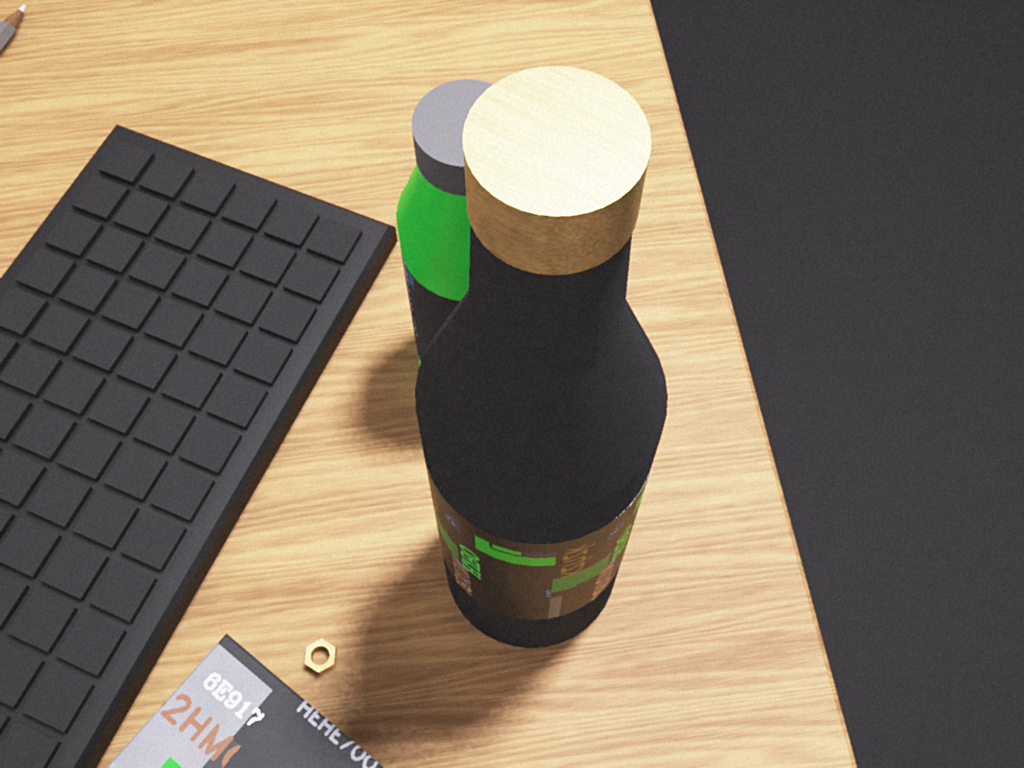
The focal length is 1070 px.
**How far is the surface at 160,130 from where the picture was taken? Reply in plain English.**
Seen from the camera, the surface at 160,130 lies at a depth of 46.3 cm.

**How far is the bottle at 543,361 from where the picture was taken? Reply in plain English.**
Seen from the camera, the bottle at 543,361 lies at a depth of 20.6 cm.

**How far is the surface at 365,247 from where the picture was taken? Reply in plain English.**
Seen from the camera, the surface at 365,247 lies at a depth of 42.0 cm.

**How far is the nut at 314,649 from where the picture was taken? Reply in plain English.**
Seen from the camera, the nut at 314,649 lies at a depth of 36.1 cm.

